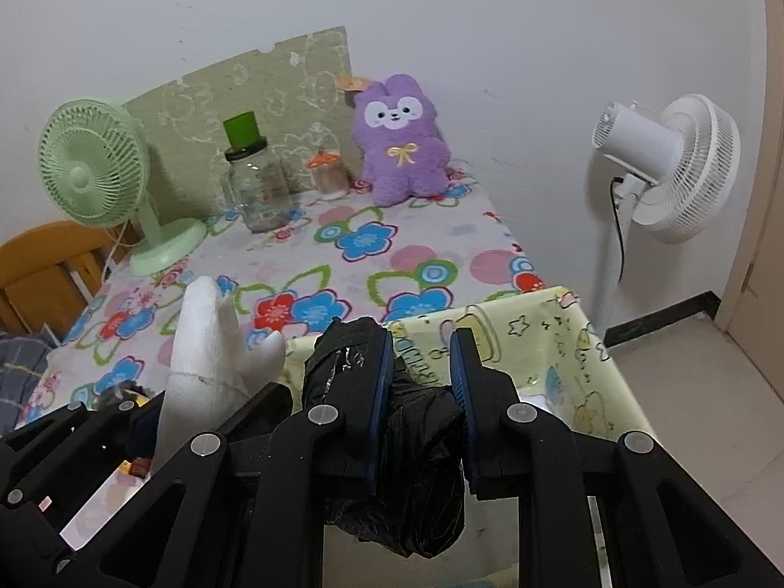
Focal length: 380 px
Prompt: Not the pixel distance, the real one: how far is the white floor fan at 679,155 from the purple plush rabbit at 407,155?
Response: Close to 466 millimeters.

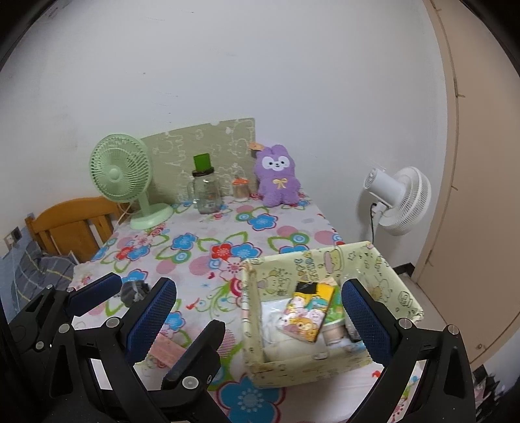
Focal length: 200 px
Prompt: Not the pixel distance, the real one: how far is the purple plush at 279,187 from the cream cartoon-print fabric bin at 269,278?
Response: Close to 388 millimeters.

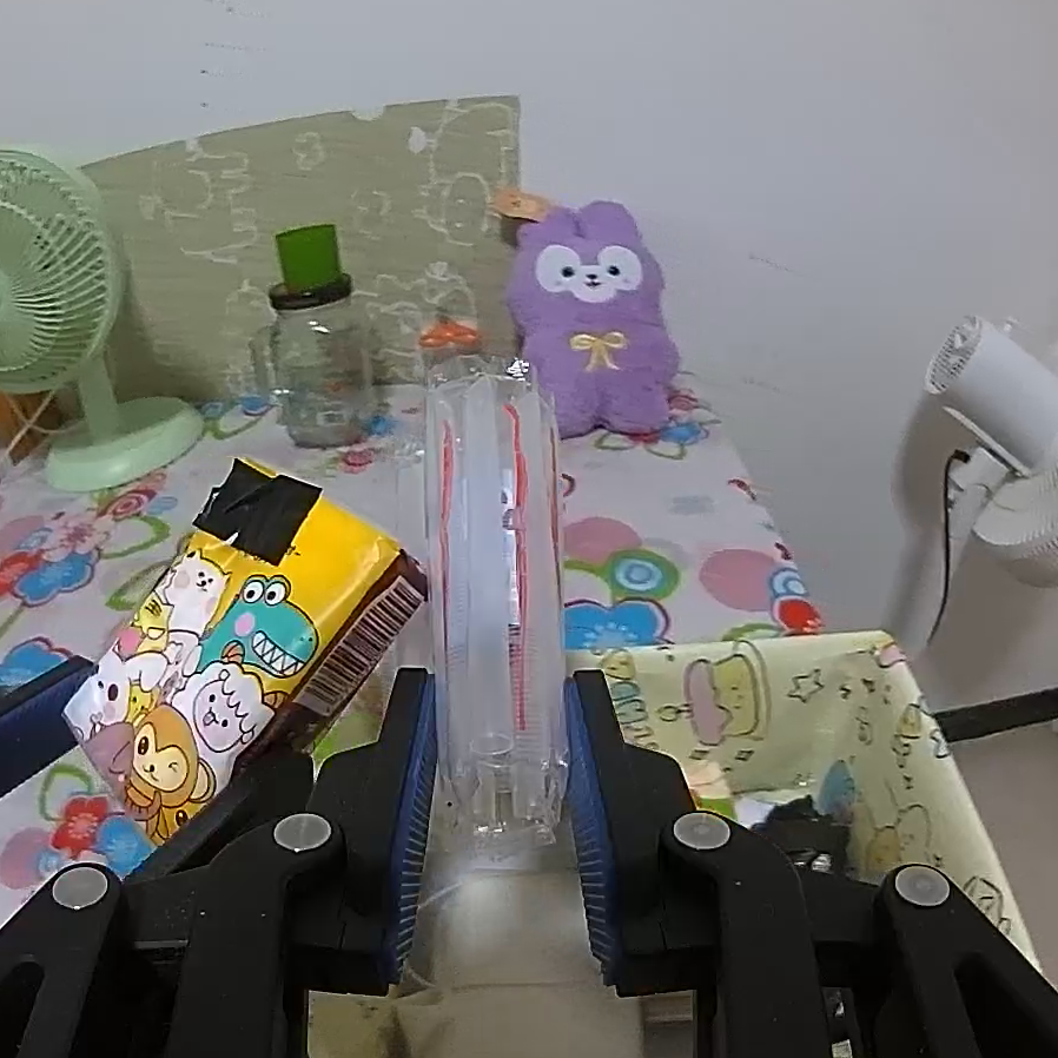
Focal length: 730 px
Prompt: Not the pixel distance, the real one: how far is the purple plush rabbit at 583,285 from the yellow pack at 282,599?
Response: Close to 517 millimeters.

